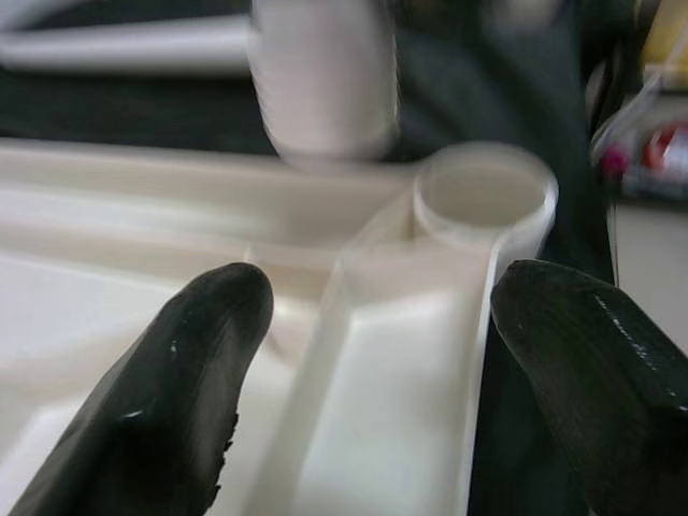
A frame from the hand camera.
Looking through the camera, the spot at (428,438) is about 14 centimetres away.
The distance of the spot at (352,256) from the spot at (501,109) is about 17 centimetres.
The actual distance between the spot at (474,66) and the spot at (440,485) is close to 30 centimetres.
